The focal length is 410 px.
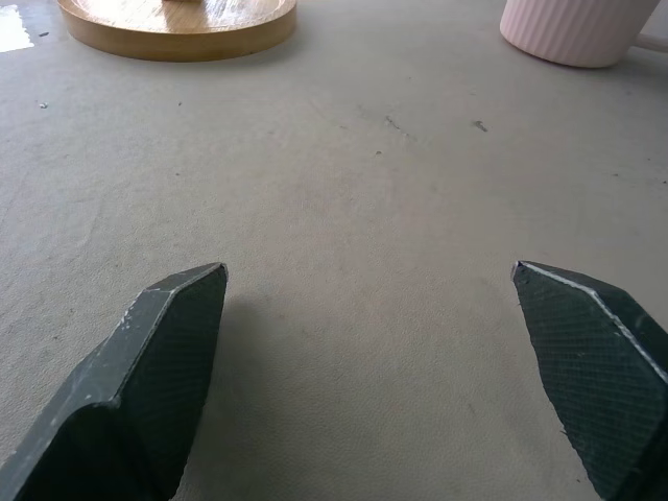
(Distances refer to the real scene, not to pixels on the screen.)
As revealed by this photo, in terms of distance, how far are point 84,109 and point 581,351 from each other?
19.2 cm

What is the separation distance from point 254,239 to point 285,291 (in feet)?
0.07

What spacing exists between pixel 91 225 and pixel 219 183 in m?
0.04

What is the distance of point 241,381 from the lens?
93 millimetres

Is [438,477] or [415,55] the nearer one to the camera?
[438,477]

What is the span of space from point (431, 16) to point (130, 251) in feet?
0.87

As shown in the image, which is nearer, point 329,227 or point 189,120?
point 329,227

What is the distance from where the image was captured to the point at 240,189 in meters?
0.14

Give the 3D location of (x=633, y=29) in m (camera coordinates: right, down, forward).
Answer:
(0.165, -0.123, 0.225)

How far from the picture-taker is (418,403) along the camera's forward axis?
0.303 ft

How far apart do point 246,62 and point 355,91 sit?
0.06m

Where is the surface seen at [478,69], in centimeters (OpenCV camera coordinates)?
(8.0, -10.1, 22.7)

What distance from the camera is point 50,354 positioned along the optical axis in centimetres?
9.2

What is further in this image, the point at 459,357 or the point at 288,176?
the point at 288,176

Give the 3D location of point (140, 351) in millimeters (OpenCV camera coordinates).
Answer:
(-29, 15, 62)

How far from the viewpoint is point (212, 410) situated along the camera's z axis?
0.289ft

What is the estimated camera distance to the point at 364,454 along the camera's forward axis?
0.277 ft

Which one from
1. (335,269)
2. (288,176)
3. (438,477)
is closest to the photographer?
(438,477)

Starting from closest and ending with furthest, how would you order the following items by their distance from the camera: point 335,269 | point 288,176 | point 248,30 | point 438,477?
point 438,477
point 335,269
point 288,176
point 248,30

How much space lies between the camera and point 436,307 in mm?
110

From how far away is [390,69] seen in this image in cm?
21.7

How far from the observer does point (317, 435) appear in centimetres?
8.6

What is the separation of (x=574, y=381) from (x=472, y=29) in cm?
26.2
